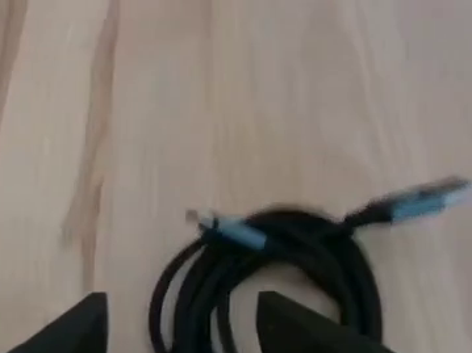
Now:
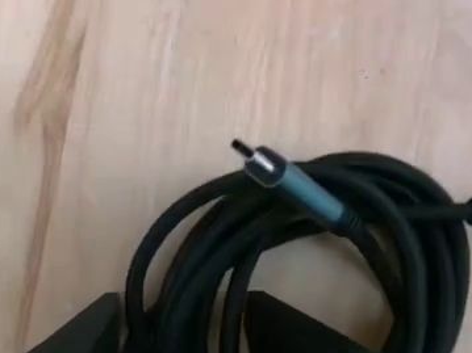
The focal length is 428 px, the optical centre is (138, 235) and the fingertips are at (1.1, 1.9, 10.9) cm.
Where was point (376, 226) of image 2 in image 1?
[304, 252]
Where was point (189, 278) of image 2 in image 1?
[189, 308]
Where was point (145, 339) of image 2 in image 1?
out of view
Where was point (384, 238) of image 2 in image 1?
[310, 258]
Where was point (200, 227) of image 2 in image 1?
[189, 275]
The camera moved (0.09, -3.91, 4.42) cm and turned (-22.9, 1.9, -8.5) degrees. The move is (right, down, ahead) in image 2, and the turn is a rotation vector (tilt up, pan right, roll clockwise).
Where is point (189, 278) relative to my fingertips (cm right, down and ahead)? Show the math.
In image 1: (189, 308)
Lens distortion: small
With the camera's turn undone = (189, 308) rotated by (22.9, -1.9, 8.5) degrees = (176, 141)
Shift in y = 141 - 278 = -137 px
Pixels from centre = 141 - 235 = -94 px
Depth = (focal length * move down - pixels from centre * move ahead) / shift = (428 * (-3.91) - (-94) * 4.42) / (-137) = (-1673.48 - (-415.48)) / (-137) = -1258 / (-137) = 9.2 cm
Right of the camera = (x - centre x) * depth / focal length = (189 - 138) * 9.2 / 428 = 1.1 cm
Down from the camera = (y - centre y) * depth / focal length = (278 - 235) * 9.2 / 428 = 0.9 cm
Offset = (right, down, depth) - fingertips = (1.1, 0.9, 9.2) - (1.1, 1.9, 10.9) = (0.0, -1.0, -1.7) cm
Between the fingers? maybe
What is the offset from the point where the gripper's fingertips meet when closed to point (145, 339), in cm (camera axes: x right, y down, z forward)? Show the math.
In image 1: out of view, so can't triangulate
Estimated depth: about 9.8 cm
Right of the camera = (x - centre x) * depth / focal length = (145 - 138) * 9.8 / 428 = 0.2 cm
Down from the camera = (y - centre y) * depth / focal length = (339 - 235) * 9.8 / 428 = 2.4 cm
Offset = (right, down, depth) - fingertips = (0.2, 2.4, 9.8) - (1.1, 1.9, 10.9) = (-0.9, 0.5, -1.1) cm
Between the fingers? yes
